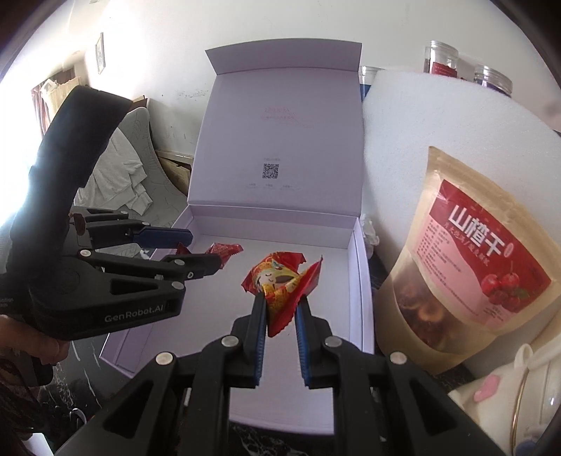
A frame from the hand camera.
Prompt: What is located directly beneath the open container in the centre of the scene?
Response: A dark, patterned surface is beneath it.

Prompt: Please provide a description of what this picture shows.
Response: Black gripper fingers are positioned at a shiny red-and-gold wrapped item in front of an open pale box, with a hand-held black device on the left and a printed bag on the right.

Prompt: How far away does the surface at (233, 257) sit from the point where this was shot, in millimetres? Use a full sentence.
Response: The camera is separated from the surface at (233, 257) by 275 mm.

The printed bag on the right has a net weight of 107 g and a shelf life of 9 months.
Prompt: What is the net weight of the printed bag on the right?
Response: The net weight of the bag is 107 g.

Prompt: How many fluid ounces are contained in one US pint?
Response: One US pint contains 16 US fluid ounces.

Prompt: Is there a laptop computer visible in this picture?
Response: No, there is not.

Prompt: Can you measure the box seen at (363, 287) to the point seen at (438, 116), in millimetres? Use a full sentence.
Response: From the box seen at (363, 287) to the point seen at (438, 116) it is 189 mm.

